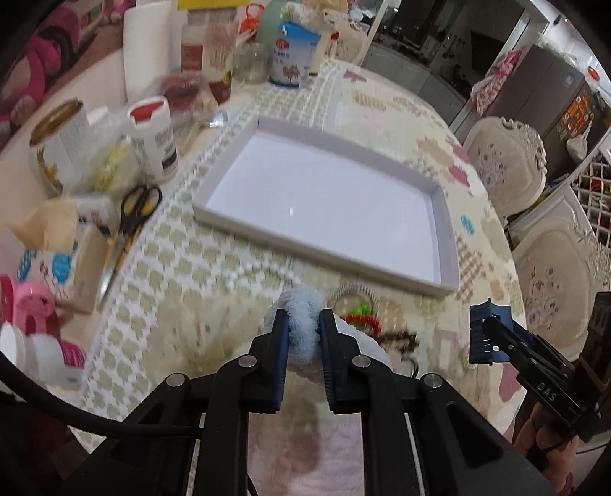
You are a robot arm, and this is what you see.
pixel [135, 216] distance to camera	22.5 cm.
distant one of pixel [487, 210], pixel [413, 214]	Pixel [487, 210].
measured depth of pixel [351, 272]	26.6 cm.
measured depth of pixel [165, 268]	21.4 cm.
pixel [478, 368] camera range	24.5 cm.
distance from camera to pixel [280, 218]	27.8 cm.
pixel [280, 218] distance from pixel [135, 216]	18.1 cm.
